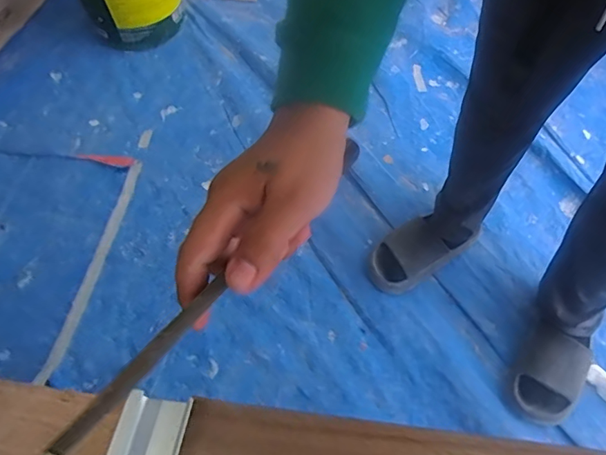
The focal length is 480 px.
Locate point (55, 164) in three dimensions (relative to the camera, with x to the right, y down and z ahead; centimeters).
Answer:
(-56.1, -15.5, 114.6)

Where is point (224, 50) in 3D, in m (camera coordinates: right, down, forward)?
(-0.213, -0.496, 1.290)

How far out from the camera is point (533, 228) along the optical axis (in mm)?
1029

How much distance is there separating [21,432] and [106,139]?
3.284ft

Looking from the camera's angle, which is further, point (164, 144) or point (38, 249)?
point (164, 144)

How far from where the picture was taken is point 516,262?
100.1cm

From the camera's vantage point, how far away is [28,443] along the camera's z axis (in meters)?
0.297

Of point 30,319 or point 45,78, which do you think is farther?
point 45,78

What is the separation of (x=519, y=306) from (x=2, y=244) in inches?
41.99

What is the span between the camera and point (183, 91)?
1261mm

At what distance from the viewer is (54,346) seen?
964 mm

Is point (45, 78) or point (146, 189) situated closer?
point (146, 189)

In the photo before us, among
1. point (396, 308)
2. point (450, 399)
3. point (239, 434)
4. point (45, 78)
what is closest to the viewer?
point (239, 434)

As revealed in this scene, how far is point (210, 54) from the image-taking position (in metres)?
1.292

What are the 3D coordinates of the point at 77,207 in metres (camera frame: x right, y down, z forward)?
(-0.484, -0.052, 1.096)

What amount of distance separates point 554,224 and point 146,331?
0.869m

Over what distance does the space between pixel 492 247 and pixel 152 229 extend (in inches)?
28.62

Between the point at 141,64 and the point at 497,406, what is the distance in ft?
3.876

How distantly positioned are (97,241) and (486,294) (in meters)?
0.821

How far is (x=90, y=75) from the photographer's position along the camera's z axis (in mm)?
1289

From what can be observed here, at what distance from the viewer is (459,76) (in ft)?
4.024

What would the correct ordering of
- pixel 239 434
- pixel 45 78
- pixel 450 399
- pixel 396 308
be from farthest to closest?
pixel 45 78
pixel 396 308
pixel 450 399
pixel 239 434

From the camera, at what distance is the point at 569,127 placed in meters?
1.164
